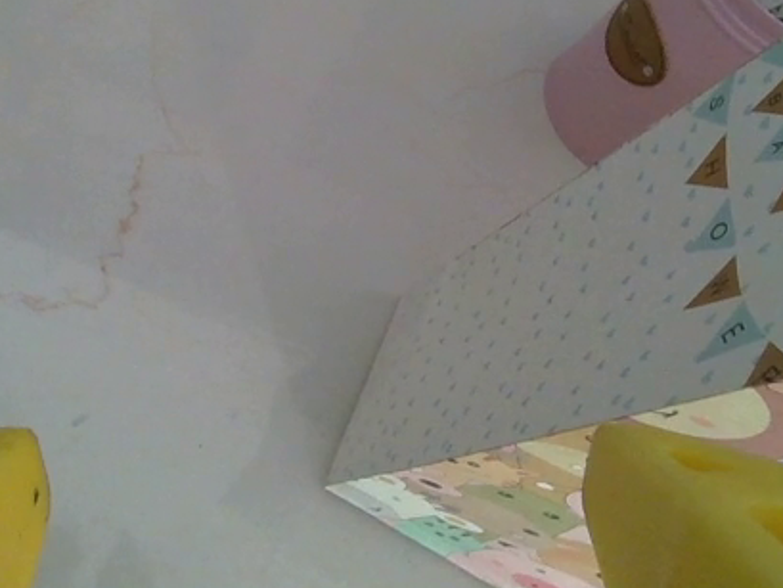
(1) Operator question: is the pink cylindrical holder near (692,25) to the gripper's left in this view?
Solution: no
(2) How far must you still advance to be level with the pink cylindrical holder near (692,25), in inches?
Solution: 12.7
